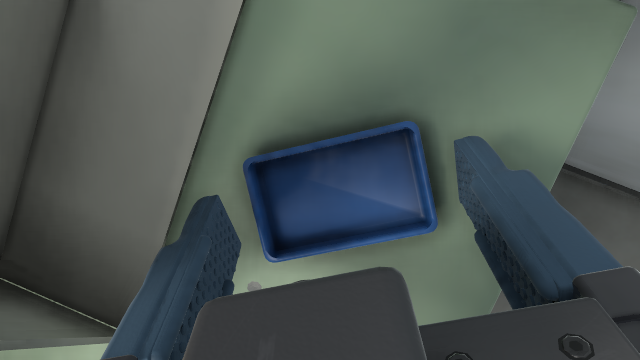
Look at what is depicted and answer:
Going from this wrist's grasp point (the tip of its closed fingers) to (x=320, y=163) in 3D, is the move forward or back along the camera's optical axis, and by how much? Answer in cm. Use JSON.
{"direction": "forward", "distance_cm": 2.3}

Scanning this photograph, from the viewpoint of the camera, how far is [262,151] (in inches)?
7.39

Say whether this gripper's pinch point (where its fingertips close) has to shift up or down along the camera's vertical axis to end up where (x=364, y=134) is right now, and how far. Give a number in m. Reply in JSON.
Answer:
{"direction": "up", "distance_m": 0.026}

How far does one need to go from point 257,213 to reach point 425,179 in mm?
76

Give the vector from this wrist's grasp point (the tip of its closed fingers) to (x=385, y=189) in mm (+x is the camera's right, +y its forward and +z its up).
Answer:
(23, 21, 2)

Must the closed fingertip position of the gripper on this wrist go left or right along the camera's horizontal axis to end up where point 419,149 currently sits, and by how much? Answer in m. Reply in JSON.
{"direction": "right", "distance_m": 0.035}

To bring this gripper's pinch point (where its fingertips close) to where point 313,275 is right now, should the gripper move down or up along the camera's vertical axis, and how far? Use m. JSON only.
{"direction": "down", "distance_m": 0.041}

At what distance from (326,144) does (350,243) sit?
46 millimetres

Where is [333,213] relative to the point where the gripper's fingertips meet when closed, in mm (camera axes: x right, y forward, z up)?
(-1, 25, -9)

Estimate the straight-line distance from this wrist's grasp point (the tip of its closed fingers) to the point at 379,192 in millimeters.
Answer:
30

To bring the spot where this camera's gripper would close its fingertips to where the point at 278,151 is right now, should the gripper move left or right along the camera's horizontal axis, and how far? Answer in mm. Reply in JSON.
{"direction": "left", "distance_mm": 26}

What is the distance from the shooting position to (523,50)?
170 mm

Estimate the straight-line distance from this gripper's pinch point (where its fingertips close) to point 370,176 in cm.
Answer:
2.8

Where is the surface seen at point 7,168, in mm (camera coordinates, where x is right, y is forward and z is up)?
(-154, 189, 6)

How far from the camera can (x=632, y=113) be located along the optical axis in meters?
0.351

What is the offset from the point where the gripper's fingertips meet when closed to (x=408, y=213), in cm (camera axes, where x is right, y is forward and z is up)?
(3.4, 2.1, -0.9)

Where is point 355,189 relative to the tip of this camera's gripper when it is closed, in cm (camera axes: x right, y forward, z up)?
(0.9, 2.3, 0.2)

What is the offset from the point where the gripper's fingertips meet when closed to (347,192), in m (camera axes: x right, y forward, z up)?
(0.005, 0.023, 0.001)

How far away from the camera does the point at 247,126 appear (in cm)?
18.7

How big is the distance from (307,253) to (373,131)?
0.062 metres
